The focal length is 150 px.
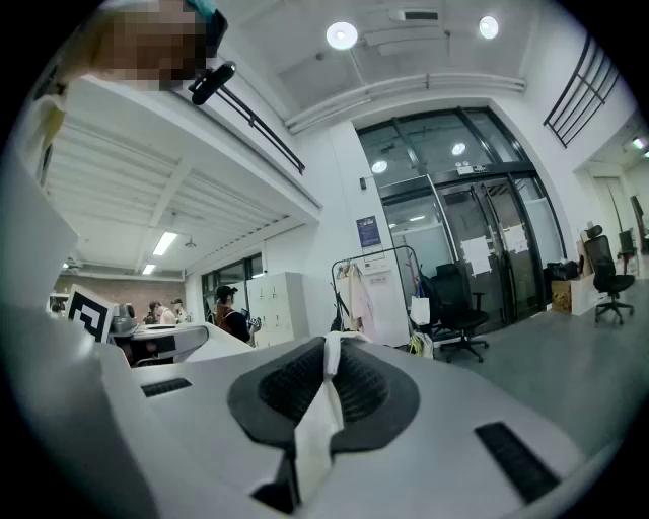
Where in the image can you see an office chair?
(453, 303)

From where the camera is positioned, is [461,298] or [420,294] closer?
[420,294]

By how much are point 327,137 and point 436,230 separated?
287.6cm

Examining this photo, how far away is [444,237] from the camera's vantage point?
213.8 centimetres

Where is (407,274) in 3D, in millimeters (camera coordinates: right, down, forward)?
(1255, 190, 2323)

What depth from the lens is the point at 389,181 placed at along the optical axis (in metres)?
2.60

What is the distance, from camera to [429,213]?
2.31 meters

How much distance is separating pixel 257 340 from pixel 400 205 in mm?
3453

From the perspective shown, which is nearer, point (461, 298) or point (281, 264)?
point (461, 298)

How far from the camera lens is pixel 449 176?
2.03 m

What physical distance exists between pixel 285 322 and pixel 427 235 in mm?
2629

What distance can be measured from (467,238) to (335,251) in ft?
7.23

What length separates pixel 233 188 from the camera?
140.0cm

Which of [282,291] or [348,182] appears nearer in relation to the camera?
[282,291]

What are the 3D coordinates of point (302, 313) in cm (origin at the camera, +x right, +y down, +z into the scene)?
(-43.8, 84.3, 242.6)

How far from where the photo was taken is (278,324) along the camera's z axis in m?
2.20

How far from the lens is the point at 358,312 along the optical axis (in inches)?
62.14

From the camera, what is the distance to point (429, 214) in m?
2.31
